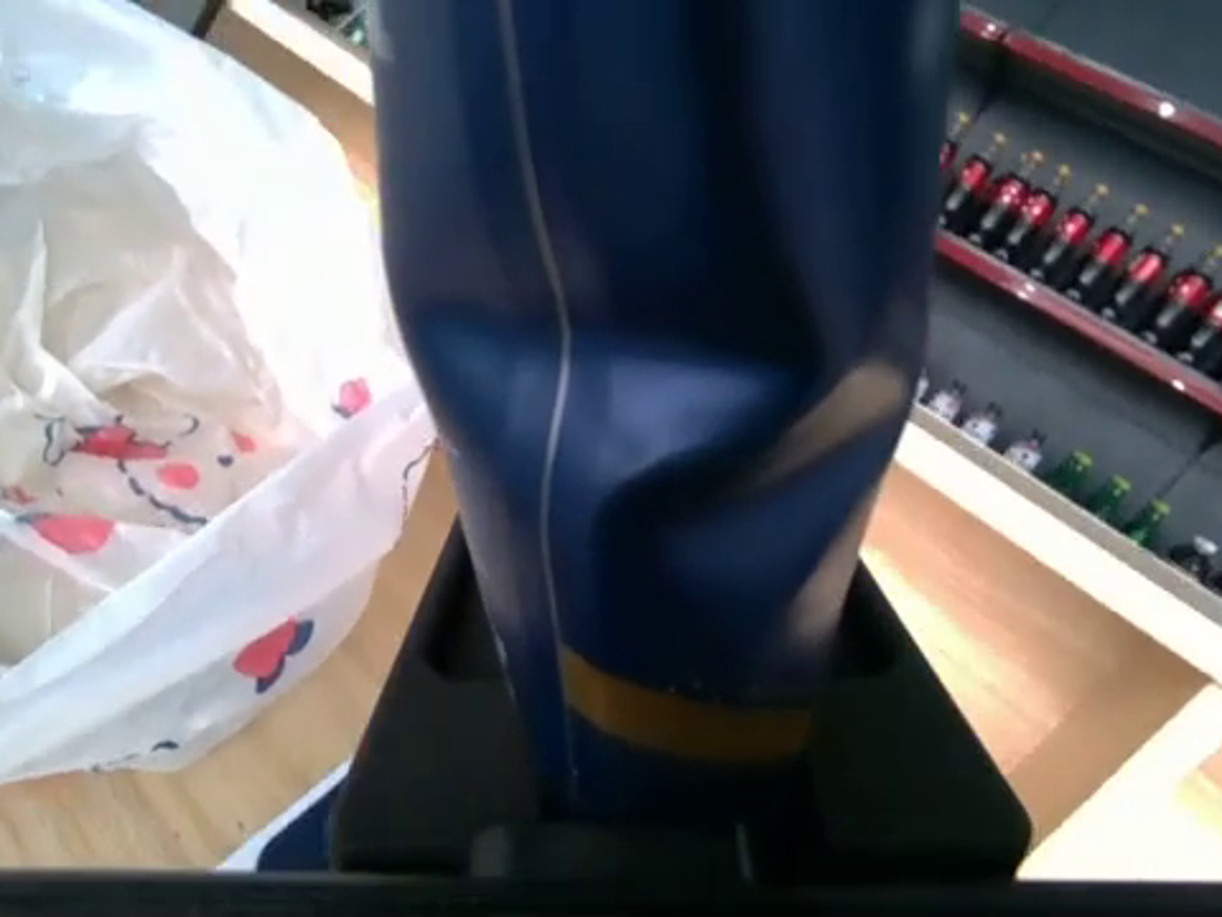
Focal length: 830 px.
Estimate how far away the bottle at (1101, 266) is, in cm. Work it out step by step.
Real size: about 27.2 cm
Edges: (1082, 301), (1138, 204)
Size in pixels = sqrt((1138 - 1082)^2 + (301 - 204)^2) = 112 px
Distance = focal length * real size / size in pixels = 830 * 27.2 / 112 = 201.6 cm
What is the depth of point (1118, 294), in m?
2.005
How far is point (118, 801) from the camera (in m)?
0.230
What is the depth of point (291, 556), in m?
0.228
